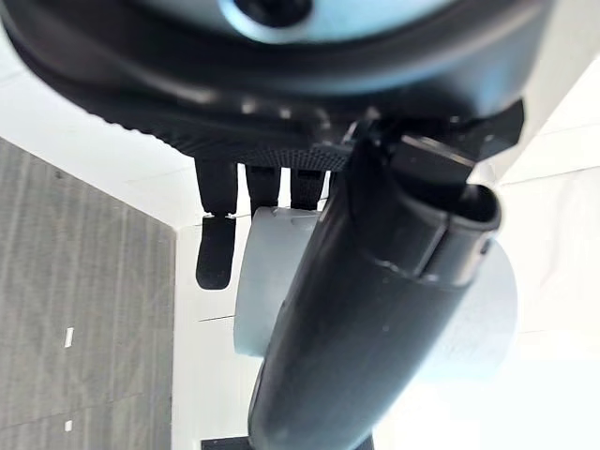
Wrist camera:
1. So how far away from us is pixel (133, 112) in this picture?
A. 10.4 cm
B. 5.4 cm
B. 5.4 cm
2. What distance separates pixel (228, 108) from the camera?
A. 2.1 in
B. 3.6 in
A. 2.1 in
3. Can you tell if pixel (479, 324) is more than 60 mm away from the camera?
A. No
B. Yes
B. Yes
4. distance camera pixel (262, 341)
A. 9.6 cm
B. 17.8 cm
A. 9.6 cm
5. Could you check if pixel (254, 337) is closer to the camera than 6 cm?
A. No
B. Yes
A. No
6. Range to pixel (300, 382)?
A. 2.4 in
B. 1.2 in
A. 2.4 in
